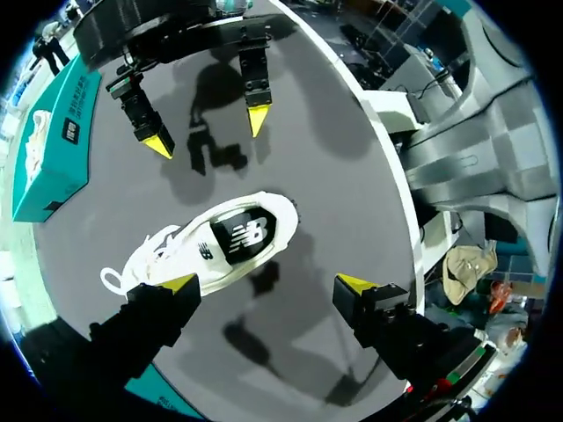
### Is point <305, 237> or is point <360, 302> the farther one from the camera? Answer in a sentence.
Of point <305, 237> and point <360, 302>, the more distant from the viewpoint is point <305, 237>.

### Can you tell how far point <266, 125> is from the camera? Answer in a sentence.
The camera is separated from point <266, 125> by 11.6 inches.

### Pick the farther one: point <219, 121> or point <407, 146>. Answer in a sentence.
Seen from the camera, of point <219, 121> and point <407, 146> the further one is point <407, 146>.

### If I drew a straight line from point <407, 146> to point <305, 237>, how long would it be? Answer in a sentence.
As the crow flies, point <407, 146> to point <305, 237> is 25.0 inches.

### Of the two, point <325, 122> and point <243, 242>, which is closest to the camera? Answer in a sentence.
Of point <325, 122> and point <243, 242>, the lower depth value goes to point <243, 242>.

